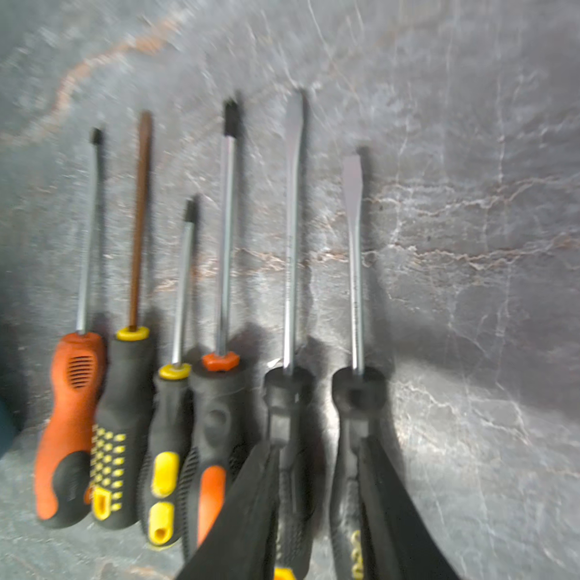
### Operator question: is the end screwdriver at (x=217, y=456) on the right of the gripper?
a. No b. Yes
a

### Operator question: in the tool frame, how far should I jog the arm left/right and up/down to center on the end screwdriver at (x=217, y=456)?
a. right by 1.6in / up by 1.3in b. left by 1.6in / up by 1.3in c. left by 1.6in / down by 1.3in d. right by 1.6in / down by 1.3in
c

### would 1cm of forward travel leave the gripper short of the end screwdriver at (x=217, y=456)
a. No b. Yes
b

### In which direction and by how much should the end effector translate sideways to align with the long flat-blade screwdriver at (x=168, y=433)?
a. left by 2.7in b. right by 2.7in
a

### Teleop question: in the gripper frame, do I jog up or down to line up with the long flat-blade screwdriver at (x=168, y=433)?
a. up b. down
b

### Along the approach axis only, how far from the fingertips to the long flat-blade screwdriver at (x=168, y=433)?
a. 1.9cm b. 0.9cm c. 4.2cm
c

